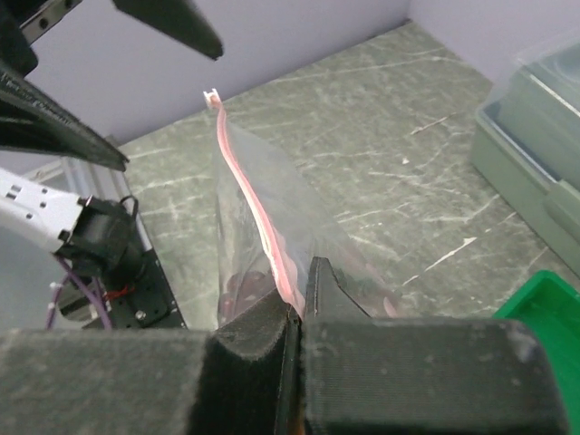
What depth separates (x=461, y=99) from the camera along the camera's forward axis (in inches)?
28.87

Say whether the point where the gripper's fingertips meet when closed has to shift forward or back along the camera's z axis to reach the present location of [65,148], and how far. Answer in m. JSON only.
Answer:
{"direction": "forward", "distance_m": 0.054}

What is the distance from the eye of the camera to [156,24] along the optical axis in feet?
0.80

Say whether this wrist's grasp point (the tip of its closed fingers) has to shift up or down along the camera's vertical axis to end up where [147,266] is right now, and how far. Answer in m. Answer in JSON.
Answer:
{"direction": "down", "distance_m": 0.056}

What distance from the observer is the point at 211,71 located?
2.540 feet

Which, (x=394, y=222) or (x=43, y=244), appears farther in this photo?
(x=394, y=222)

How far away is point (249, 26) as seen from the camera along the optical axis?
743 mm

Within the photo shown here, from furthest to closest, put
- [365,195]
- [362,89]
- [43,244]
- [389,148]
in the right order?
[362,89] → [389,148] → [365,195] → [43,244]

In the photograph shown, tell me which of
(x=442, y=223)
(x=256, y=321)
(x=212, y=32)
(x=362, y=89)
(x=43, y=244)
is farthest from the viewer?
(x=362, y=89)

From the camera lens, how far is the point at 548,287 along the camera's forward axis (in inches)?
18.85

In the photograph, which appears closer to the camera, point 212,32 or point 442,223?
point 212,32

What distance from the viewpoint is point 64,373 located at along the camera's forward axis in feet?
0.11

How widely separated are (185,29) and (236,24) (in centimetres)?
54.9

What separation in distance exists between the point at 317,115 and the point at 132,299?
1.479ft

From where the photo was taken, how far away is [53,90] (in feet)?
2.21

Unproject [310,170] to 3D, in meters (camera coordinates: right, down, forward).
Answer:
(0.037, -0.081, 0.685)

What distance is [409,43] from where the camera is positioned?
2.754 feet

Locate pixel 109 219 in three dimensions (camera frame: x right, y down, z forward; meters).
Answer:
(-0.223, 0.003, 0.512)

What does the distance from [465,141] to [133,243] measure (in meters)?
0.58

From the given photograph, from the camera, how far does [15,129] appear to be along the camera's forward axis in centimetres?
20.2

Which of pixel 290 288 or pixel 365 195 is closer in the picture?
pixel 290 288

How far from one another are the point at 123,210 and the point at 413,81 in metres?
0.59

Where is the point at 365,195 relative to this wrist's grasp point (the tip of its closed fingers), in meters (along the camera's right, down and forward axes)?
(0.117, -0.055, 0.495)

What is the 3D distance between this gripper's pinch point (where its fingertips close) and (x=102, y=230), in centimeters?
42.5

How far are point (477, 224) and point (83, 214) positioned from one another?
549 mm

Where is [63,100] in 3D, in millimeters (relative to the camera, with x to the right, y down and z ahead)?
(-376, -197, 693)

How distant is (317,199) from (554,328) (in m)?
0.39
